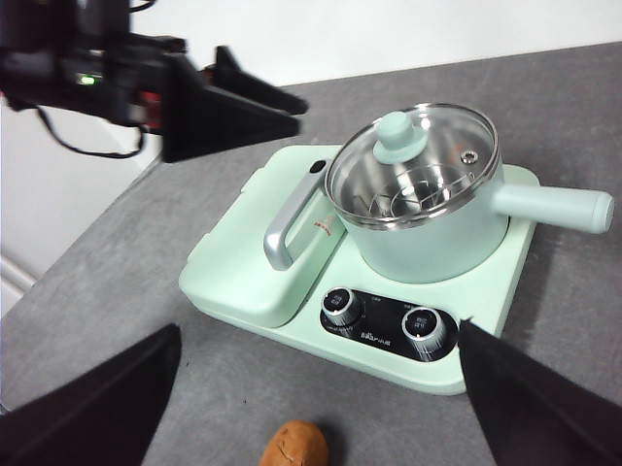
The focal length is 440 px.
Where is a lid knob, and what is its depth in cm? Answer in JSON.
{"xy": [402, 141], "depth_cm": 37.0}
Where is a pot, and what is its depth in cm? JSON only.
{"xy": [418, 191], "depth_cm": 40.0}
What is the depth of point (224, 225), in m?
0.551
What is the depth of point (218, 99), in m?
0.285
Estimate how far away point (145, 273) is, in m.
0.707
